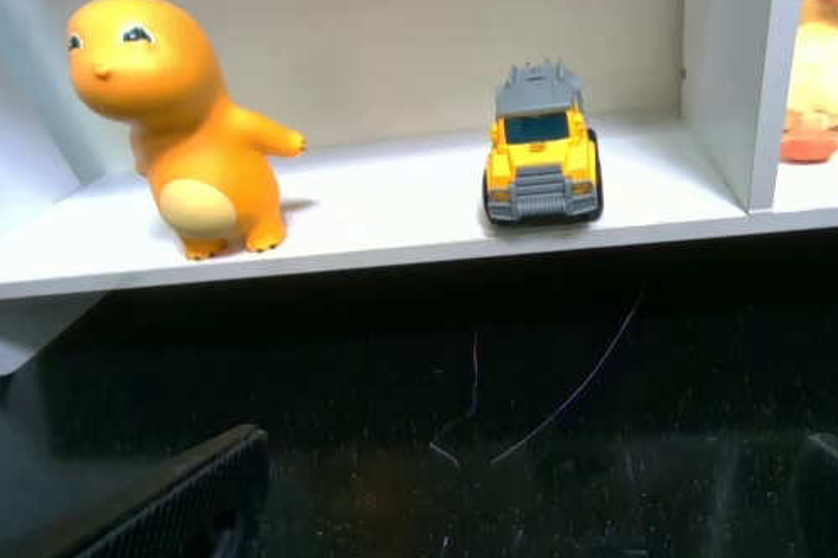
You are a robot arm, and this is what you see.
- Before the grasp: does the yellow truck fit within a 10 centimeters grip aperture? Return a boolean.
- True
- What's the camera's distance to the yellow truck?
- 26.4 centimeters
